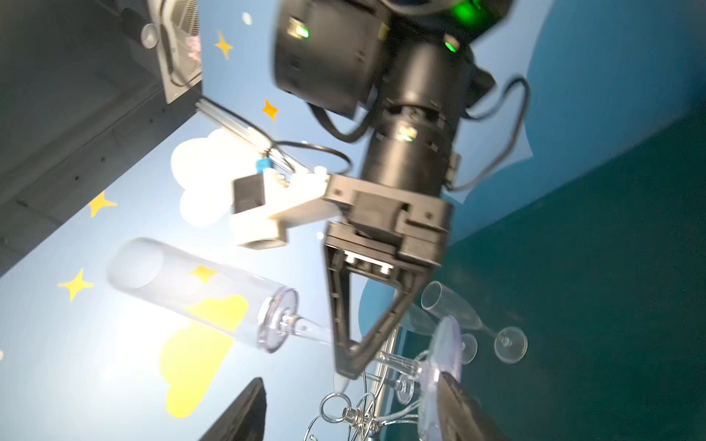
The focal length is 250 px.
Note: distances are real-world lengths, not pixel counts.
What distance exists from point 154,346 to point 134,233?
10.15 inches

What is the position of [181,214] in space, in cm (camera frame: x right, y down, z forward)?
(-44.5, -8.0, 66.2)

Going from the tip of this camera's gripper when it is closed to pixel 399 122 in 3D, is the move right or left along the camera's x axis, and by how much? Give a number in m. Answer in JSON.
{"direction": "right", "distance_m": 0.030}

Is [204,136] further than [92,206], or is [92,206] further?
[204,136]

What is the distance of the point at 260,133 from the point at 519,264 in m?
0.82

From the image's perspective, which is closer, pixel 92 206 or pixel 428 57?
pixel 428 57

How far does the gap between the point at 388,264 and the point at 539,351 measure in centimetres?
48.4

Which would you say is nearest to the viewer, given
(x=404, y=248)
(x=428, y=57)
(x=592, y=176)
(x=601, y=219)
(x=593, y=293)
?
(x=404, y=248)

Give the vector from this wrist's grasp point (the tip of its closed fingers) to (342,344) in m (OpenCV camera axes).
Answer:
(-0.002, 0.002, 0.048)

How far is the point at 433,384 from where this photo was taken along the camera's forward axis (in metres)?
0.12

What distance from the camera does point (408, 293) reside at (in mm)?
135

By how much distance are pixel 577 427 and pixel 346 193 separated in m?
0.49

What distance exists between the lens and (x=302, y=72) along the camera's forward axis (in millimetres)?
146

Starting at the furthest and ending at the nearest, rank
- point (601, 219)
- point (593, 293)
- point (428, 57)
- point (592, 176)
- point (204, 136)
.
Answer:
point (204, 136), point (592, 176), point (601, 219), point (593, 293), point (428, 57)

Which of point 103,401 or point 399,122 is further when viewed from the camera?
point 103,401

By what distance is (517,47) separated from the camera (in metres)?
0.47

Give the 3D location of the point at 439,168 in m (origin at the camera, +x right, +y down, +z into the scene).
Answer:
(0.052, -0.041, 0.138)

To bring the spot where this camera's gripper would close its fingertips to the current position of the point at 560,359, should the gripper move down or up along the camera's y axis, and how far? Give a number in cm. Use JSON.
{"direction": "down", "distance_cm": 12.4}

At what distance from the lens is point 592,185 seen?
0.51 meters

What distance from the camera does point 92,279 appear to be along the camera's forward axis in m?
0.54

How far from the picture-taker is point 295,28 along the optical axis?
0.13 meters

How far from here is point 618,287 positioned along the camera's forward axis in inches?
15.46

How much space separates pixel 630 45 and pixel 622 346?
18.16 inches

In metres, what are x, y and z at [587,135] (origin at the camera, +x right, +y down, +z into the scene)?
(0.516, -0.224, 0.531)

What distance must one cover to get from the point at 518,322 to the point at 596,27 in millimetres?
500

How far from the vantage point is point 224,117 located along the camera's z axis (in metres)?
0.80

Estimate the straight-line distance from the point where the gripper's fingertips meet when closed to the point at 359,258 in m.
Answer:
0.06
